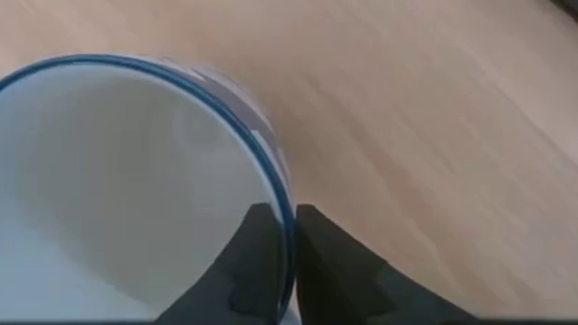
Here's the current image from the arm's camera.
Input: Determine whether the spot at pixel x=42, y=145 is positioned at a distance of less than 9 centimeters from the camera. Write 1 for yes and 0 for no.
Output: 0
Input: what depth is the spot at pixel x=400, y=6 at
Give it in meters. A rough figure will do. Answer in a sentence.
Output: In this image, the depth of the spot at pixel x=400, y=6 is roughly 0.18 meters.
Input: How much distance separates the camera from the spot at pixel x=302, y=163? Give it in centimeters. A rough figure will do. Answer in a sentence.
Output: The spot at pixel x=302, y=163 sits 20 centimeters from the camera.
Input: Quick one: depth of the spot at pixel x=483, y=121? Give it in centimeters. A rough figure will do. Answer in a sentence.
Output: The distance between the lens and the spot at pixel x=483, y=121 is 19 centimeters.
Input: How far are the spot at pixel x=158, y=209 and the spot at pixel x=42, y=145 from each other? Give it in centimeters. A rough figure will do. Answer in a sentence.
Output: Measured in 3D, the distance from the spot at pixel x=158, y=209 to the spot at pixel x=42, y=145 is 4 centimeters.
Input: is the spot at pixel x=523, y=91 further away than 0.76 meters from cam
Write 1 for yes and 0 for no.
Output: 0
